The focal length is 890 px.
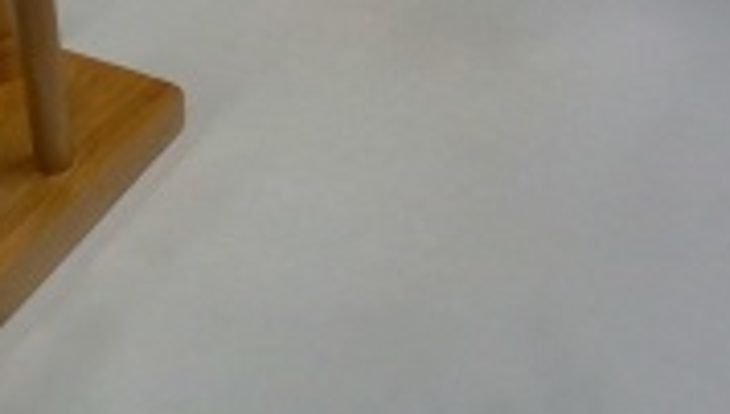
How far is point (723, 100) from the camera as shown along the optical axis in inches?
11.42

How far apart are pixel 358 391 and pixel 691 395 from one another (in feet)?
0.239

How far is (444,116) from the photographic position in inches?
10.73

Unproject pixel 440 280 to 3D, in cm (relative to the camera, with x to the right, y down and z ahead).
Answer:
(1.8, 1.8, 22.3)

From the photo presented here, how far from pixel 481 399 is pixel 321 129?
0.323ft

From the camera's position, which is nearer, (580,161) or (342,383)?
(342,383)

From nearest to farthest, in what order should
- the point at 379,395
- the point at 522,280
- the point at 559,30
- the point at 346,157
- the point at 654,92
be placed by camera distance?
the point at 379,395 → the point at 522,280 → the point at 346,157 → the point at 654,92 → the point at 559,30

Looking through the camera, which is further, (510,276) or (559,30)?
(559,30)

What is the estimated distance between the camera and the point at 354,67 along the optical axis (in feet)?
0.947

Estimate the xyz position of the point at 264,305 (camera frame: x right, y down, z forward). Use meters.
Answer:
(-0.024, 0.023, 0.212)

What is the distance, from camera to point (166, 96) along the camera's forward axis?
0.244 meters

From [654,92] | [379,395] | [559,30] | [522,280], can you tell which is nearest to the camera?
[379,395]

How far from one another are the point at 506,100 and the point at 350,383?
0.390ft

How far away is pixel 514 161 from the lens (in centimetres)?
26.0

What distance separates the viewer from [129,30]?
294 mm

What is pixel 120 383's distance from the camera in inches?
7.57

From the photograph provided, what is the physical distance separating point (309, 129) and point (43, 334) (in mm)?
100

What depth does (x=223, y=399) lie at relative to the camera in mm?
192

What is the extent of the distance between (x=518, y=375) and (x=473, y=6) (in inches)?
6.35

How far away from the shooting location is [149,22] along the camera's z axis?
0.979 ft

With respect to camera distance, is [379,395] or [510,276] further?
[510,276]

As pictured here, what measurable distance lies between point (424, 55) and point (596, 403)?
0.449 feet

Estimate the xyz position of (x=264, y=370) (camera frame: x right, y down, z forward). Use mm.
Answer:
(-23, 36, 199)
